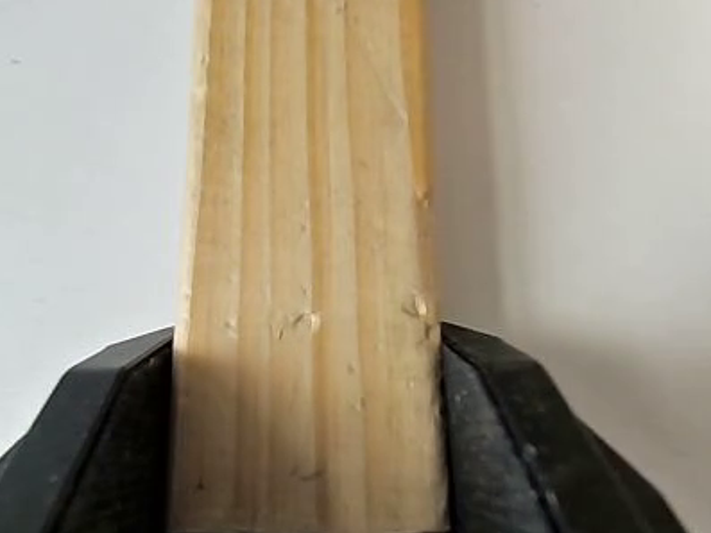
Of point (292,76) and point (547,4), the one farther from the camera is point (547,4).
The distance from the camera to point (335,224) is 0.088 m.
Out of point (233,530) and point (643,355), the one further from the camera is point (643,355).
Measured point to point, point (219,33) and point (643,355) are 0.101 m apart.
